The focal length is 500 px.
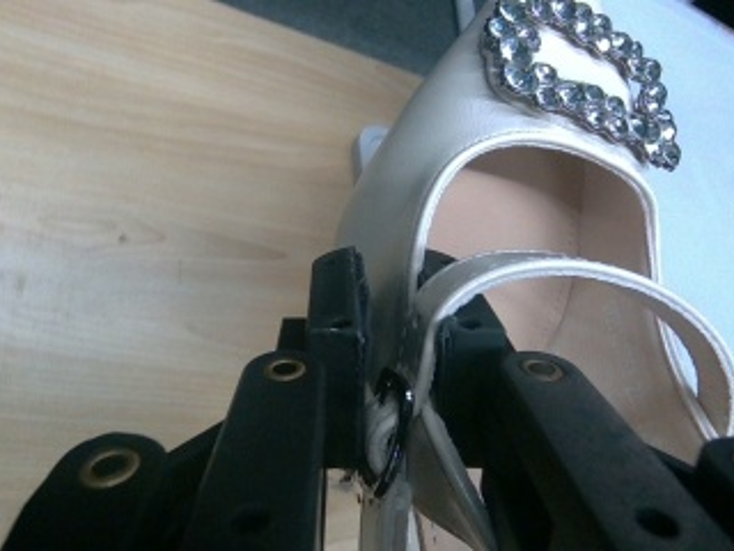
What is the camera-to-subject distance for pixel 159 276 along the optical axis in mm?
260

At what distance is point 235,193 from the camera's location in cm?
30.2

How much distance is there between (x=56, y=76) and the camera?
0.894 feet

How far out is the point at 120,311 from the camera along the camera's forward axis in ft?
0.800

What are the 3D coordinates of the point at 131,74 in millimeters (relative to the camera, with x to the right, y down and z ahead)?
(-145, -124, 298)

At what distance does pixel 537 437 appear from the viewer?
6.2 cm

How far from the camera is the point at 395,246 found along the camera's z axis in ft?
0.371

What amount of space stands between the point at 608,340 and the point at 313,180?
226 mm

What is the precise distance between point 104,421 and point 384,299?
181mm

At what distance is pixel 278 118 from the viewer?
342 mm

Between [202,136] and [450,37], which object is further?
[450,37]

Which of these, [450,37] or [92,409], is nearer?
[92,409]

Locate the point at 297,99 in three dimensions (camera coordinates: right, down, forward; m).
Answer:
(-0.051, -0.127, 0.357)

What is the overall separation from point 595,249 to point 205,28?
0.302m

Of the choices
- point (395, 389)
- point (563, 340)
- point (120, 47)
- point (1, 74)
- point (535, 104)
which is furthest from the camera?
point (120, 47)

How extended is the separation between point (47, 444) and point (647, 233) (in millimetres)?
247

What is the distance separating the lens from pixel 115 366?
23.4 cm
